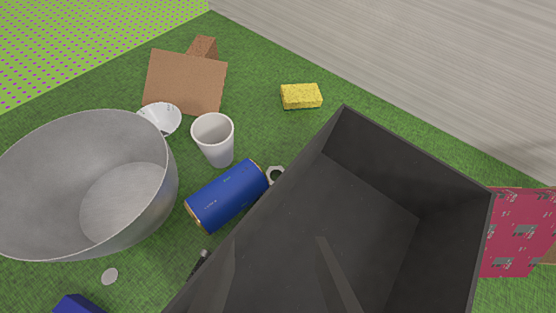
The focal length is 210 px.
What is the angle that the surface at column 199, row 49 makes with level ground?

0°

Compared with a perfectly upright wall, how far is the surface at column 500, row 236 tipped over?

36°

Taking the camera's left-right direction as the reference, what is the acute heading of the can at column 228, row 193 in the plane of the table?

42°

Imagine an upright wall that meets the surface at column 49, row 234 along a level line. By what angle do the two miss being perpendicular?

74°

